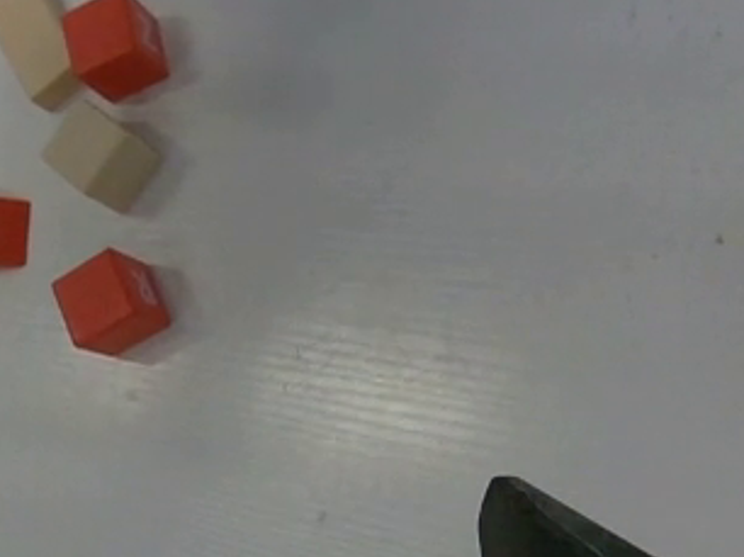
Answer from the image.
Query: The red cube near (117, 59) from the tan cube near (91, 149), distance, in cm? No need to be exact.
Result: The distance is about 4 cm.
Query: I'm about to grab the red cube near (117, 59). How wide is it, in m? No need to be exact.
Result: Roughly 0.04 m.
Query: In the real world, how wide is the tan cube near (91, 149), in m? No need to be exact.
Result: Somewhere near 0.03 m.
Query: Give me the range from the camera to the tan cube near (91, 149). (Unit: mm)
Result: 368 mm from the camera.
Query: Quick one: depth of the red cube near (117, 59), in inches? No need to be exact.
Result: I'd say 15 in.
